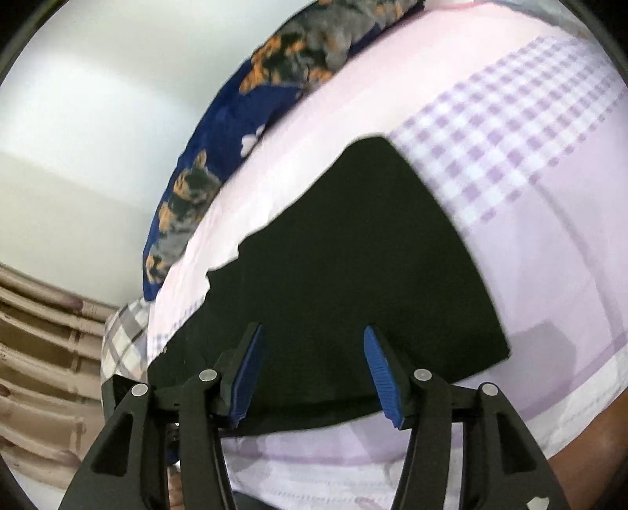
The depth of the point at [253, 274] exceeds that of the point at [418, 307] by 117 millimeters.
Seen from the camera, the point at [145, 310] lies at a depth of 697 millimeters.
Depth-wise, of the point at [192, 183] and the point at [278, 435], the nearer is the point at [278, 435].
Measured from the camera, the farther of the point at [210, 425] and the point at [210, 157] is the point at [210, 157].
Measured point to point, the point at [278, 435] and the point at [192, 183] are 461 millimeters apart.
